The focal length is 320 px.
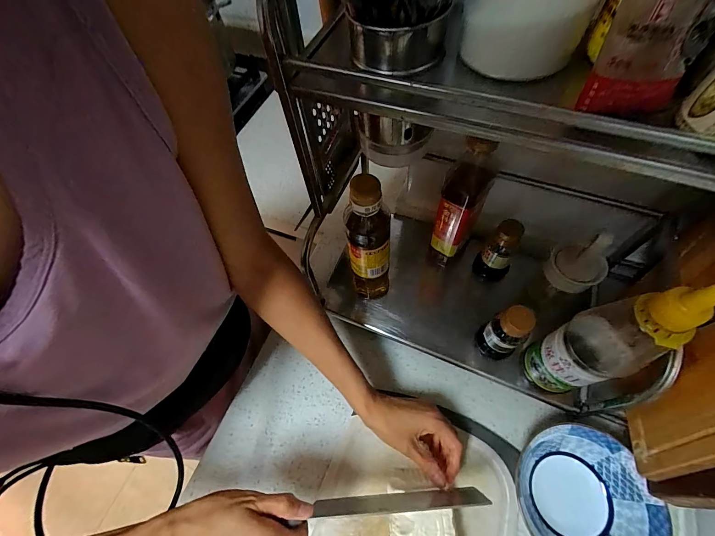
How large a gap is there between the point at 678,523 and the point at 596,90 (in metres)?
0.453

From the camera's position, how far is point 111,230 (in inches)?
7.46

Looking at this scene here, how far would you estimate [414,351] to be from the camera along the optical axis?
0.495 m

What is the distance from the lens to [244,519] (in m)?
0.288

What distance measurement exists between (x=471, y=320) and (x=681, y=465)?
25.1cm

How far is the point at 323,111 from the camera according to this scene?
35.5 centimetres

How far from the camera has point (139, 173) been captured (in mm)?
177

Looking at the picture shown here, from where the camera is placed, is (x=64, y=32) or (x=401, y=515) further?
(x=401, y=515)

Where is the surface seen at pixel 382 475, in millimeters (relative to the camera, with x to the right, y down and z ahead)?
(32, 269, 418)

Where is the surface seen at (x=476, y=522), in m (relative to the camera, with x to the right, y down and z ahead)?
(0.145, 0.309, 0.393)

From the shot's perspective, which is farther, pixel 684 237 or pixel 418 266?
pixel 418 266

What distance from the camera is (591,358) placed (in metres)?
0.329

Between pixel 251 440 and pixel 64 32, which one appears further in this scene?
pixel 251 440

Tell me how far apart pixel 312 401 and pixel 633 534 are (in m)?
0.400

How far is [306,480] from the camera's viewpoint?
16.72 inches

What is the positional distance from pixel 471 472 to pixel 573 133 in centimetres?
40.5

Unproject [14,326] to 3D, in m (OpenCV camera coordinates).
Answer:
(-0.197, 0.034, 0.186)

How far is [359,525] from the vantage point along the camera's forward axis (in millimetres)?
398

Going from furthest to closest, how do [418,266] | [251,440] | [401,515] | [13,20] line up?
1. [418,266]
2. [251,440]
3. [401,515]
4. [13,20]

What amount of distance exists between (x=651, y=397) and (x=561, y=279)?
0.153 m

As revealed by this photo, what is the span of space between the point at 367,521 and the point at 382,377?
0.174 m

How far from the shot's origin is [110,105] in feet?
0.483

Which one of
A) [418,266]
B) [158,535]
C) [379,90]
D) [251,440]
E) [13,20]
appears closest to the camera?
[13,20]
